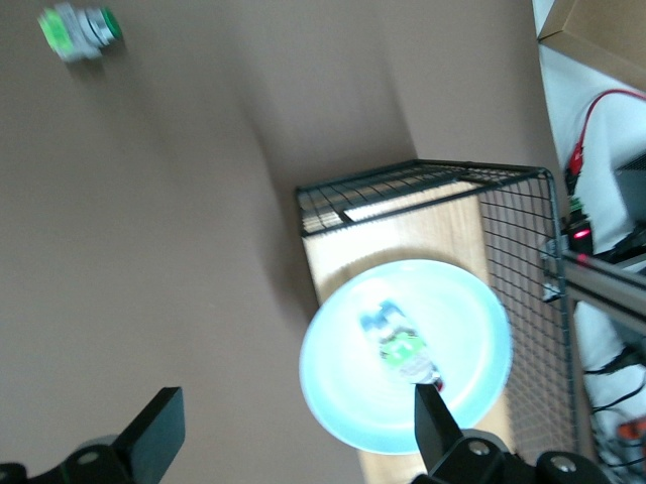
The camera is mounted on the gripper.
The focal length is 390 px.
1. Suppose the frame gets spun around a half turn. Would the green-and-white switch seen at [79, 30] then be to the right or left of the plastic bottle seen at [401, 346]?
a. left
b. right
b.
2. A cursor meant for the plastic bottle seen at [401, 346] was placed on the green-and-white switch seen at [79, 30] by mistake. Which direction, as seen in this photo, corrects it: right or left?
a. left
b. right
b.
